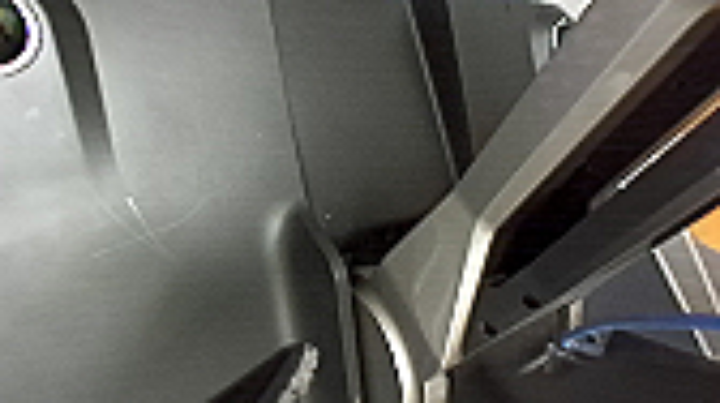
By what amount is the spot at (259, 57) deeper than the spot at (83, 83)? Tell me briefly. by 57mm
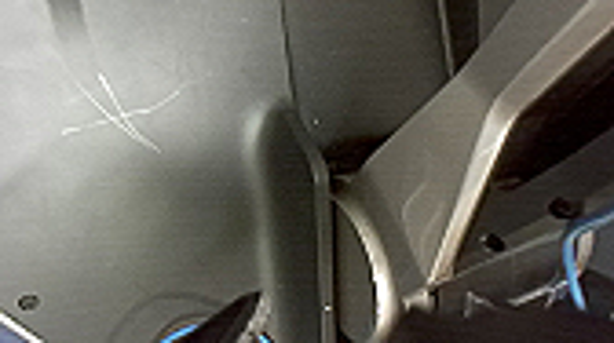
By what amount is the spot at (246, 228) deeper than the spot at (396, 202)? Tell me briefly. by 53mm
